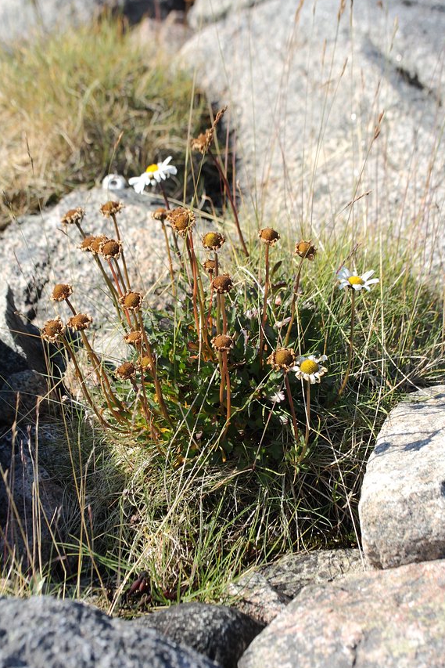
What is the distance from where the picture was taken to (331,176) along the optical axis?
4115 mm

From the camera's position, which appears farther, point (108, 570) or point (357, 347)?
point (357, 347)

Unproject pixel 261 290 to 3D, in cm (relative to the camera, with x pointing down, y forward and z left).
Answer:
(-19, 274, -17)

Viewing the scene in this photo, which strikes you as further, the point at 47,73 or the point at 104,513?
the point at 47,73

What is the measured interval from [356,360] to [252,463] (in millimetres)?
646

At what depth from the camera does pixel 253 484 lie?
259 cm

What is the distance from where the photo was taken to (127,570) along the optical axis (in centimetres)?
232

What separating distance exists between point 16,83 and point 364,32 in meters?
2.48

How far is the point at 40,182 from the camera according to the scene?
413cm

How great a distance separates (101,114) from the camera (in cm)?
441

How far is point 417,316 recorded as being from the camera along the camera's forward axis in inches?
121

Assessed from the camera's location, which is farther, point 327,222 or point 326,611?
point 327,222

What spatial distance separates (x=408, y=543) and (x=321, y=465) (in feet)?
1.81

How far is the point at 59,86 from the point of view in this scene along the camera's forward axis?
4445 mm

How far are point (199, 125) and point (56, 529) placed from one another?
3391 millimetres

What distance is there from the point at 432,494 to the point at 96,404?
146 centimetres

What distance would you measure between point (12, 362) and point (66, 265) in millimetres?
744

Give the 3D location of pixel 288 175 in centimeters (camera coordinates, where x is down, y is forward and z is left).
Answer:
(-99, 396, -41)

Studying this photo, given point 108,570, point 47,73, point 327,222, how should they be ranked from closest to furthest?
point 108,570
point 327,222
point 47,73

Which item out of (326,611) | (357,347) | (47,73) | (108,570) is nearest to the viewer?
(326,611)

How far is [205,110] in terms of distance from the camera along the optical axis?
16.3 ft

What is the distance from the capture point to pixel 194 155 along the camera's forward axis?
15.7ft

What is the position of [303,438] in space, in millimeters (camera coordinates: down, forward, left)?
(407, 2468, -316)
